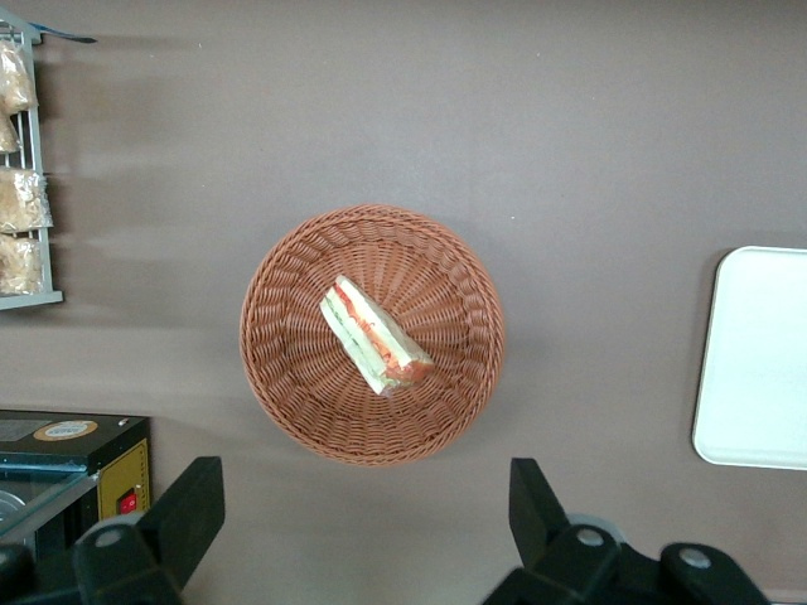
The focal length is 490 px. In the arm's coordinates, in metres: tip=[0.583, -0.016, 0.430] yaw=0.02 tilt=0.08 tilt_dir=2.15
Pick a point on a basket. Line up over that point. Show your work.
Basket: at (401, 257)
Where the gripper would land: (409, 318)
Offset right in the image ≈ -0.009 m
Offset up in the image ≈ 0.071 m
Image right, in the arm's axes = (cos(yaw), sin(yaw)) = (cos(0.02), sin(0.02)) = (1.000, 0.020)
Image up, in the arm's axes = (-sin(yaw), cos(yaw)) = (-0.020, 1.000)
Move = offset right · image right + offset up · image up = -0.009 · (1.000, 0.020) + 0.071 · (-0.020, 1.000) = (-0.010, 0.071) m
Target = tip + move = (0.583, -0.016) + (-0.010, 0.071) = (0.573, 0.055) m
Length of the move = √((-0.010)² + 0.071²) = 0.072 m
Lined up before moving (within 0.02 m)? 0.072 ≥ 0.02, so no
